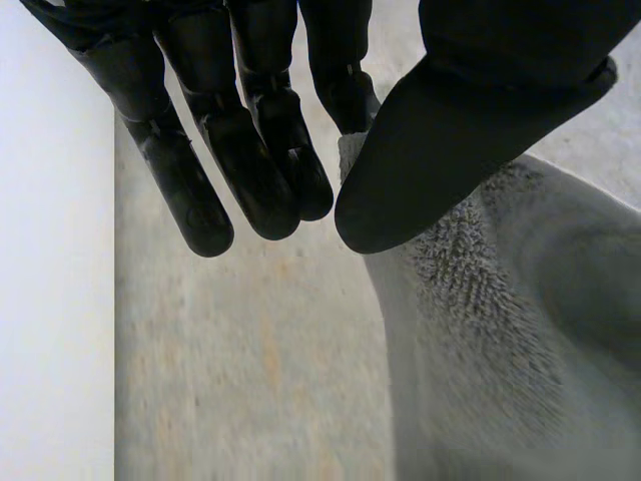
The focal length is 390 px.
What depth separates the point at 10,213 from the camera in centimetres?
45.0

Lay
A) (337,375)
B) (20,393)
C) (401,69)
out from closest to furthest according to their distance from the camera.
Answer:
1. (20,393)
2. (337,375)
3. (401,69)

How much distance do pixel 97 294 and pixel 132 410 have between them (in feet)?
0.57

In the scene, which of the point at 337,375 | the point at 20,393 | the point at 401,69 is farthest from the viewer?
the point at 401,69

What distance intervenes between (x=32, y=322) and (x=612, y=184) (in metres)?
0.87

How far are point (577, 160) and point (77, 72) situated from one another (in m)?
0.92

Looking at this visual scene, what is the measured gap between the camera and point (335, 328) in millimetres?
565

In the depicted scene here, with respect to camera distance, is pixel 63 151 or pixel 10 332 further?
pixel 63 151

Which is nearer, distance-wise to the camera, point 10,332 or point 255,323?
point 10,332

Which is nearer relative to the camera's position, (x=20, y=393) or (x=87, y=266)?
(x=20, y=393)

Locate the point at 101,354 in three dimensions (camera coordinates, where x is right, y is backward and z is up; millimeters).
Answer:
(-304, -541, -153)

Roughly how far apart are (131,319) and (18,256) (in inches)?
7.79

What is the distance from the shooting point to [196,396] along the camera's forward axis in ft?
1.77

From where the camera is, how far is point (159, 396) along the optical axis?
0.55 metres

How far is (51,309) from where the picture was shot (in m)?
0.47

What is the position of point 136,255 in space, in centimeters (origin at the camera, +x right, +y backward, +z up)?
(-31.1, -65.9, -1.9)

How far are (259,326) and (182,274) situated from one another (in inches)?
6.32

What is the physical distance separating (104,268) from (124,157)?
10.30 inches

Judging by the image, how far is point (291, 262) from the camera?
621 millimetres

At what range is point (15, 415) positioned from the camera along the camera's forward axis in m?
0.38

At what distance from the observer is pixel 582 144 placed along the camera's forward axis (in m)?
0.71

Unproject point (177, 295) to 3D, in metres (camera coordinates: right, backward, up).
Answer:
(-0.225, -0.616, -0.081)

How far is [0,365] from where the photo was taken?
37.7cm
